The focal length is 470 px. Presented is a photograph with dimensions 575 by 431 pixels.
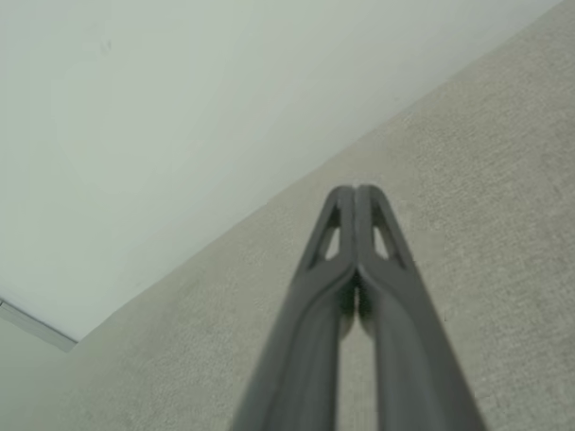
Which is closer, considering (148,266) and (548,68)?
(548,68)

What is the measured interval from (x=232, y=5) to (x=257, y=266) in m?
0.374

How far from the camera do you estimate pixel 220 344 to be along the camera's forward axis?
0.386m

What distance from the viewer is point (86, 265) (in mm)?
993

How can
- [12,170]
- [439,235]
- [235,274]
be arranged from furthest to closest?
[12,170] → [235,274] → [439,235]

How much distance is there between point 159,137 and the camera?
76.4 centimetres

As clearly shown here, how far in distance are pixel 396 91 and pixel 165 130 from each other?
0.369m

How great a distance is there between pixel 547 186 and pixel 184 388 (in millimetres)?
300

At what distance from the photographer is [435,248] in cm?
27.0

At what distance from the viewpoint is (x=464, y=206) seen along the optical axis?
0.274 metres

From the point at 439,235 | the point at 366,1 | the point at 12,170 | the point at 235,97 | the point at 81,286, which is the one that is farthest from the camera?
the point at 81,286

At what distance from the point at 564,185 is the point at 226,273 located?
330 millimetres

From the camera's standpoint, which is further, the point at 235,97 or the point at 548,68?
the point at 235,97

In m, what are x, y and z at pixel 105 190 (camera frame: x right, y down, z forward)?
(-0.315, -0.047, 0.854)

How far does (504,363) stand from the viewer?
19.6 cm

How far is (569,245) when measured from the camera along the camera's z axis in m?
0.205

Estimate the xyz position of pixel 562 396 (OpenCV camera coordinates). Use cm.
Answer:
(10.5, 7.0, 17.1)

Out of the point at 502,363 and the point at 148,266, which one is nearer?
the point at 502,363

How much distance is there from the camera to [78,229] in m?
0.928

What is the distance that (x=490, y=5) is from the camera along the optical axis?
551mm

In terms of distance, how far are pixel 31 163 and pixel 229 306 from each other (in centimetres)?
59.6

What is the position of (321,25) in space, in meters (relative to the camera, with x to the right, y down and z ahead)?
(0.044, -0.259, 0.606)

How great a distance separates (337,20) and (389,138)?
0.851 ft
